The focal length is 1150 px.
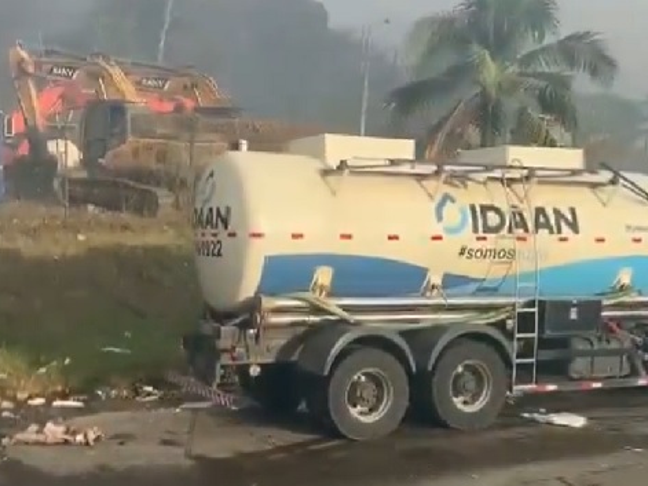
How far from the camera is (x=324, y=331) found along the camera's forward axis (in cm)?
1078

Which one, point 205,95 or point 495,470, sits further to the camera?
point 205,95

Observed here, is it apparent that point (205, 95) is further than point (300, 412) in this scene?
Yes

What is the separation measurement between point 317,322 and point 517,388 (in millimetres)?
2265

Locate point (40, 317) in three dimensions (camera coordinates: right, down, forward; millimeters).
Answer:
(-3998, 1049, 16065)

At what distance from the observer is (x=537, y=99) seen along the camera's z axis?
21.9 metres

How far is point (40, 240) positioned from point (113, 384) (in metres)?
7.11

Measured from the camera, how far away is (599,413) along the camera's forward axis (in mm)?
12289

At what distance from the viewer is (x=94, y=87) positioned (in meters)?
35.0

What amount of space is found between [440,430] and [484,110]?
11563mm

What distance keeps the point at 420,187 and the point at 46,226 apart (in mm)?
11412

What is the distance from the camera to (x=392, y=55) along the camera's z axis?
54.9 m

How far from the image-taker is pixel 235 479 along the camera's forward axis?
899 cm

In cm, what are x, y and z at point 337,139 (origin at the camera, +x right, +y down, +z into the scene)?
(14, -102, 1142)

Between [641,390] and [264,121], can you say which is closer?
[641,390]

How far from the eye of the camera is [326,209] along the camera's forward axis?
10886 millimetres

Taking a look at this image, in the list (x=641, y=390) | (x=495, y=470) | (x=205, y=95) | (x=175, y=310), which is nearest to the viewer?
(x=495, y=470)

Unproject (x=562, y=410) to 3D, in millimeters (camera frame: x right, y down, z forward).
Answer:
(2545, 1796, 12414)

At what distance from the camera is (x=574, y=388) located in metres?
12.1

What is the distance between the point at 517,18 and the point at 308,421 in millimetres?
12618

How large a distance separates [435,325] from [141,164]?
1825cm

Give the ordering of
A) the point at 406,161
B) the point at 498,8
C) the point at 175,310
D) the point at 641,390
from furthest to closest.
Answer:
the point at 498,8
the point at 175,310
the point at 641,390
the point at 406,161

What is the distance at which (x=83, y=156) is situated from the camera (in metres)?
30.7
